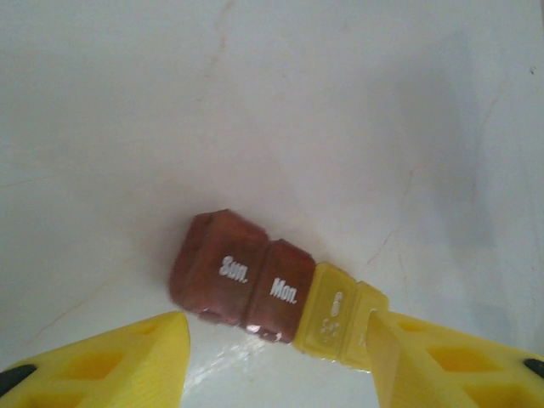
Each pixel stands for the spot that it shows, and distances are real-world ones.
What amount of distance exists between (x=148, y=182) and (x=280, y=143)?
7.1 cm

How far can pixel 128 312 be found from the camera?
0.124m

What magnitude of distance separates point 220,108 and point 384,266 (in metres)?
0.146

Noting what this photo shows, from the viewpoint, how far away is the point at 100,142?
0.122 meters

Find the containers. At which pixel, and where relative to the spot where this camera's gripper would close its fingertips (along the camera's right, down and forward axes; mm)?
(255, 285), offset (-8, -3, 38)

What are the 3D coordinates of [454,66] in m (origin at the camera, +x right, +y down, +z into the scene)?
(0.166, -0.125, 0.301)

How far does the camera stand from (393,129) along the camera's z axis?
0.236 m

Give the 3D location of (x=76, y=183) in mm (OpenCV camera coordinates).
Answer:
(-69, -7, 117)

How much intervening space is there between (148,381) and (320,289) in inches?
3.95

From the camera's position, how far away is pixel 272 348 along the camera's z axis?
16.2 cm

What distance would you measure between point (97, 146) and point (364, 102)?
163mm

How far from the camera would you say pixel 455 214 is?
285mm

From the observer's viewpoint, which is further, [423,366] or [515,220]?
[515,220]

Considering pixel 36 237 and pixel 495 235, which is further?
pixel 495 235

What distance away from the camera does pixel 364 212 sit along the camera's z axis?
211 mm

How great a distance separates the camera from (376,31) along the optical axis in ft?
0.761

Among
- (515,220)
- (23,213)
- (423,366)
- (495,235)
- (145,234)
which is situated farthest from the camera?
(515,220)

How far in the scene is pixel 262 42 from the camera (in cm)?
17.0
